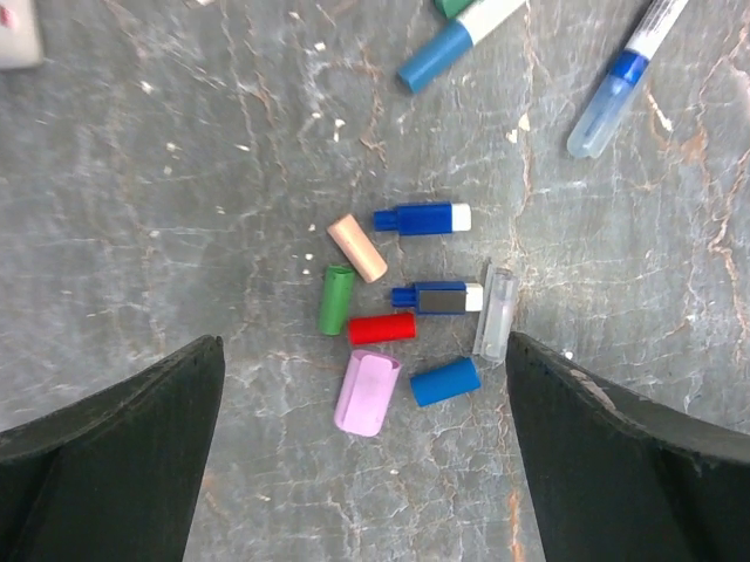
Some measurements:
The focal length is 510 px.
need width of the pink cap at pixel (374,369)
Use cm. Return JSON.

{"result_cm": 2.3}

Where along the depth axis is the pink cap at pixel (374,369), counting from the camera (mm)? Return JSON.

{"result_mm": 230}

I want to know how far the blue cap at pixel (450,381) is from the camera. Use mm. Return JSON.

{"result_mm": 235}

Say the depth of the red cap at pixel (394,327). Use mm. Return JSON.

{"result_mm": 233}

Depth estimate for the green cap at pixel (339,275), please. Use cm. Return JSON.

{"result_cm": 22.5}

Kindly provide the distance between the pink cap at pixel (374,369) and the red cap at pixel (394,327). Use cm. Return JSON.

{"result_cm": 2.1}

